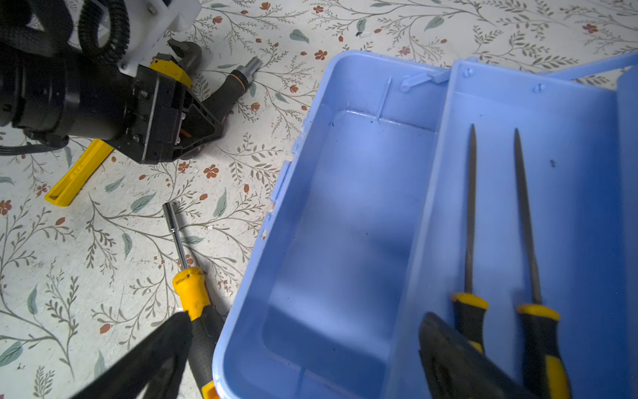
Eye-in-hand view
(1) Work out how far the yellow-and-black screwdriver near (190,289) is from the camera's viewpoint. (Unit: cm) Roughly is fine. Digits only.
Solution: 20
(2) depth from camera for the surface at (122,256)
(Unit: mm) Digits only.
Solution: 235
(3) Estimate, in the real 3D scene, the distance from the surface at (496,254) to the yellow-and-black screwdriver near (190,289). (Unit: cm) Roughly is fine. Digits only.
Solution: 23
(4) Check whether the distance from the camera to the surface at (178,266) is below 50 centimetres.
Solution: Yep.
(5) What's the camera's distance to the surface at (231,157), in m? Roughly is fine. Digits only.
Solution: 0.27
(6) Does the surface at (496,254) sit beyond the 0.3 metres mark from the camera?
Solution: Nope.
